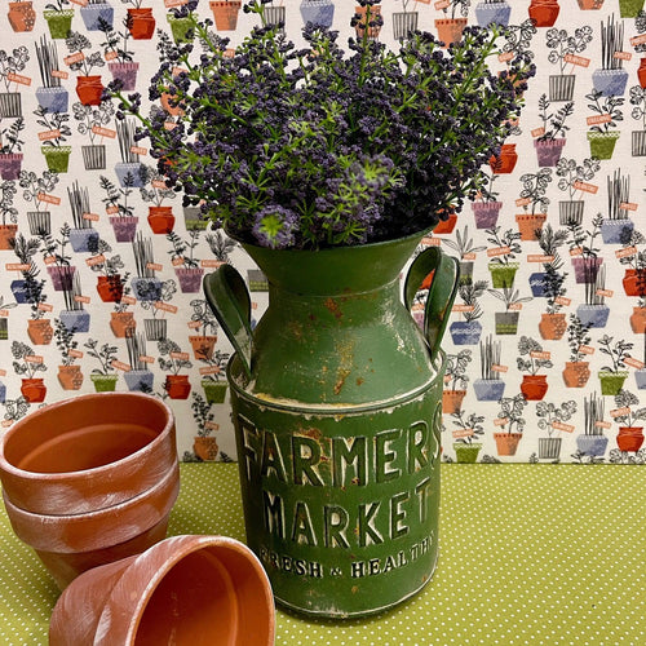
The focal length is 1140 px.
- Compute the real length of the green painted metal container near (339, 421). [inches] Tell me briefly.
- Approximately 8.6 in.
- Check whether the width of the terracotta pot near (97, 530) is under 2 in.
- No.
- How wide does the green painted metal container near (339, 421) measure in inches? Answer in a sentence.
- I'd say 4.8 in.
- Estimate depth: the terracotta pot near (97, 530). [inches] Tell me briefly.
- Looks like 26.6 in.
- Distance of the green painted metal container near (339, 421) relative to the terracotta pot near (97, 530) in inches? Tell me briefly.
- roughly 6.2 in
